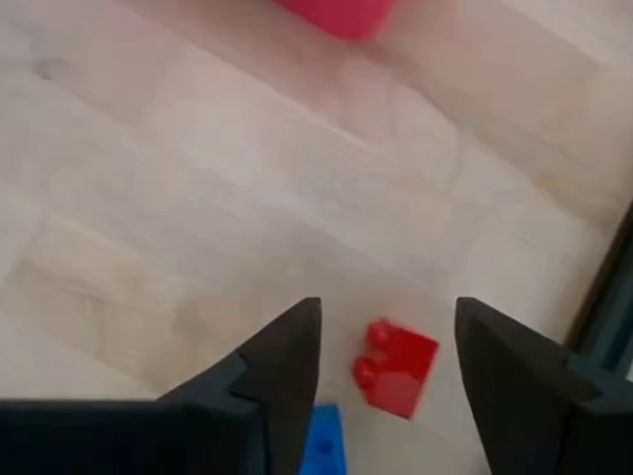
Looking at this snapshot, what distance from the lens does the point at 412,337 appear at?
17.7 cm

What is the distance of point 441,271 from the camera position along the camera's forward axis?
191mm

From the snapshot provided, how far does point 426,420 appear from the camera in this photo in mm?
186

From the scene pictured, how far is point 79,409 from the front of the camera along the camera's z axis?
38 millimetres

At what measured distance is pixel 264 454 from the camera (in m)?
0.06

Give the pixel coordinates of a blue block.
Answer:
[318, 436]

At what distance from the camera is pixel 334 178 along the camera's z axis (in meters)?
0.19

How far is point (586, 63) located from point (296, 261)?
6.65 inches

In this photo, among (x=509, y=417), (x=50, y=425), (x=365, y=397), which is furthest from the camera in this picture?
(x=365, y=397)

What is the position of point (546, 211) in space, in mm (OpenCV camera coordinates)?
(108, -12, 193)

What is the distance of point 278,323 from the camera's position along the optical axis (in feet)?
0.29

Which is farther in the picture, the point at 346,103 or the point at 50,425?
the point at 346,103

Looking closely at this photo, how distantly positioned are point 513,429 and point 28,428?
7.2 centimetres

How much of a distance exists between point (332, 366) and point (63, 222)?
0.13 m

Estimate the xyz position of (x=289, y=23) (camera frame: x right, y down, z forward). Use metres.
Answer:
(-0.012, -0.098, 0.198)

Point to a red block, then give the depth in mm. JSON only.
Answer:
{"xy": [394, 367], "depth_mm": 174}

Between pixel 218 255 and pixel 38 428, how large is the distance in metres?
0.15

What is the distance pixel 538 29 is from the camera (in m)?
0.20

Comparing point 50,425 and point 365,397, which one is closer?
point 50,425
